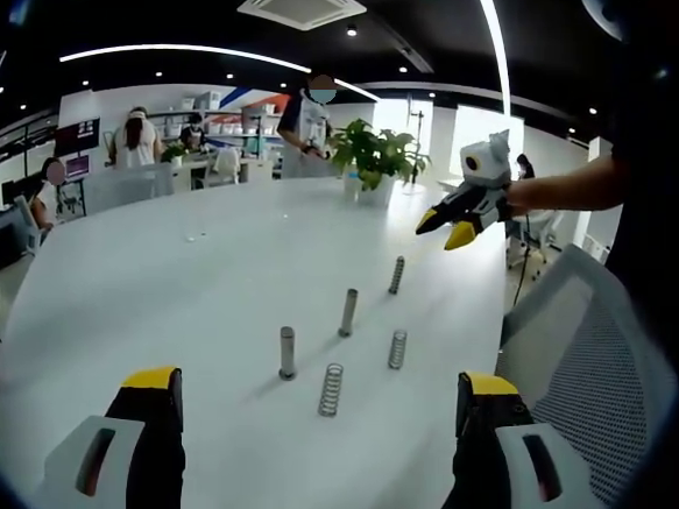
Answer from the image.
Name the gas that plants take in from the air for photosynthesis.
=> Carbon dioxide
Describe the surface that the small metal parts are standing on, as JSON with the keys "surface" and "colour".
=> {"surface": "table", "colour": "white"}
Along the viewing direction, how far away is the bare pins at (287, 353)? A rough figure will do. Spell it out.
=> Nineteen centimetres.
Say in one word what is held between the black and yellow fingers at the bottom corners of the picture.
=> Nothing
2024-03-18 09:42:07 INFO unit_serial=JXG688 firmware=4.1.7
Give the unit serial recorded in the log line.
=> The unit serial is JXG688.
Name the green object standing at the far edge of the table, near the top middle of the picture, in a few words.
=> A leafy potted plant
